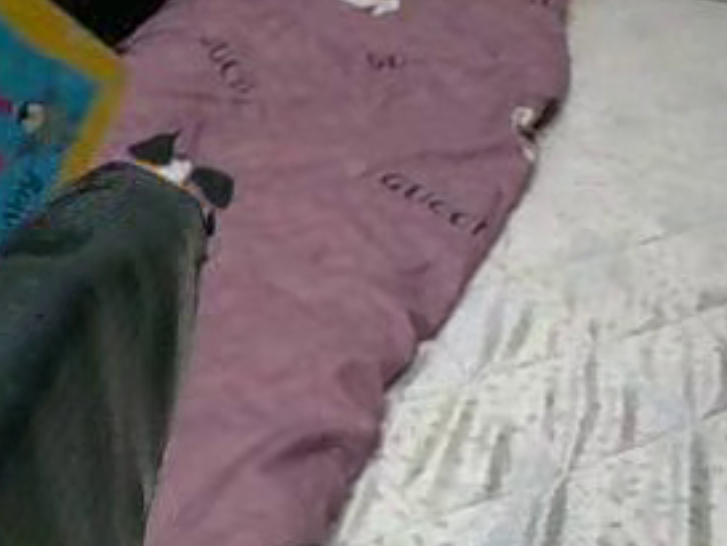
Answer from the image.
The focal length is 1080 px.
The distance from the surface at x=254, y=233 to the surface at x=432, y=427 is 217 mm.
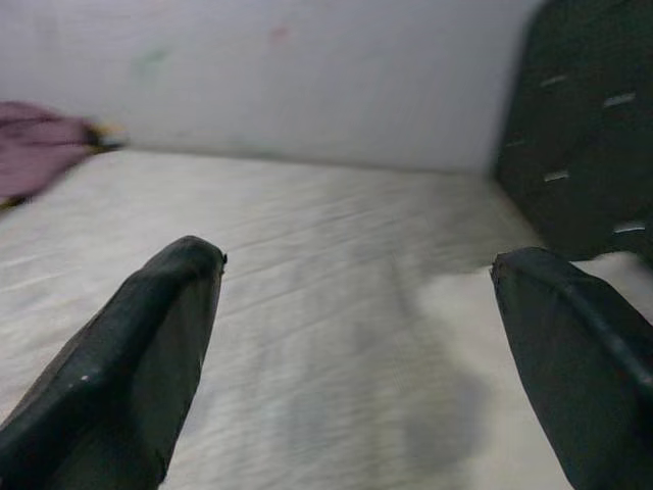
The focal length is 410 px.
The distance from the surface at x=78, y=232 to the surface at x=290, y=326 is 570 mm.
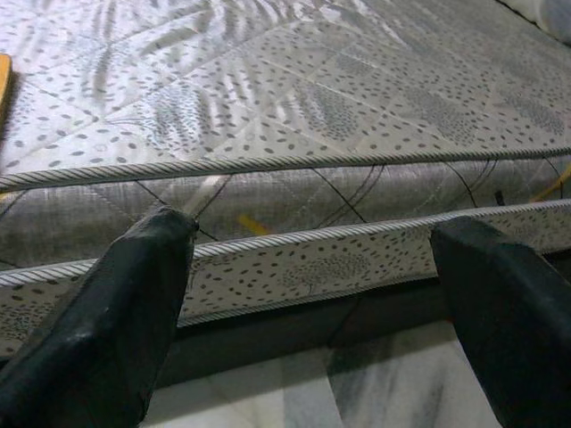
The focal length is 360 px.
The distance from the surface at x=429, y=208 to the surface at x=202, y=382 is 440 mm.
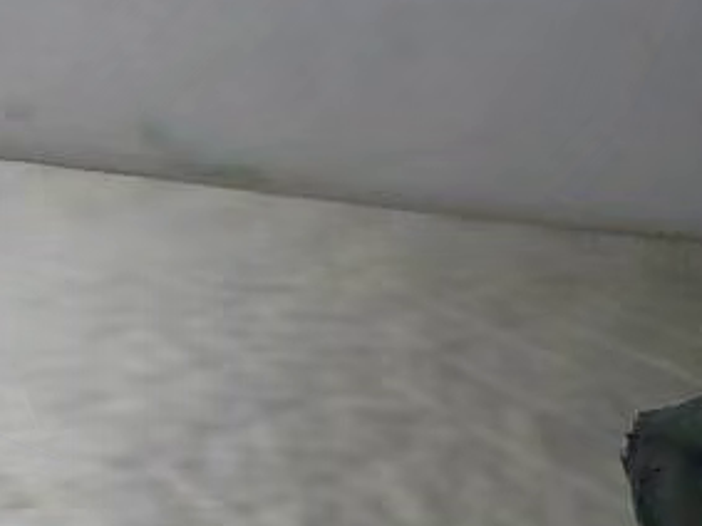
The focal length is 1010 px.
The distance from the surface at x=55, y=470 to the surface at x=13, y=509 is 57 mm.
